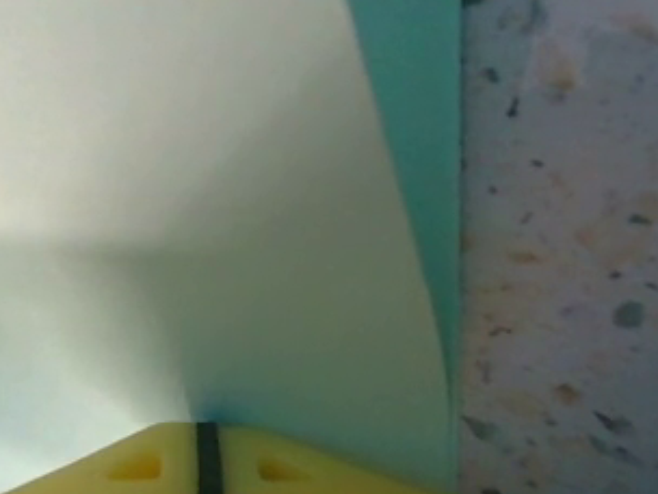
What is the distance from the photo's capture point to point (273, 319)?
82 mm

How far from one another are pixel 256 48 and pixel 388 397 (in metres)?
0.034

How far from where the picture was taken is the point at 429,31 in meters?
0.063

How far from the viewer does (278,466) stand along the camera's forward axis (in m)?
0.082

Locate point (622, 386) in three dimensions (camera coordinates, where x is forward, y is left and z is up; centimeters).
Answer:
(6.9, -2.2, -1.0)

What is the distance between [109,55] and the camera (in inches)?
3.00

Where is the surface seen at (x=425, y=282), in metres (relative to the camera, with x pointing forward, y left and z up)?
(0.073, -0.008, -0.003)

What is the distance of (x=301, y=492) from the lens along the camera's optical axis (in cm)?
7.6

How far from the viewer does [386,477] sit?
0.081m

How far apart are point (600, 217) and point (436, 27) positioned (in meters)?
0.018

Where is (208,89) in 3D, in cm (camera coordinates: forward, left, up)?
(7.3, 1.1, 1.4)

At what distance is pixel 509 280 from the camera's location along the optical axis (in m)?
0.070

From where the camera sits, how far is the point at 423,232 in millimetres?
71

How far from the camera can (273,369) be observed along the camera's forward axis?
0.085m

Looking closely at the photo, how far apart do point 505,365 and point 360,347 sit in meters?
0.013

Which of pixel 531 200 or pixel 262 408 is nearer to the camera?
pixel 531 200

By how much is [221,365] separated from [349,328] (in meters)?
0.017
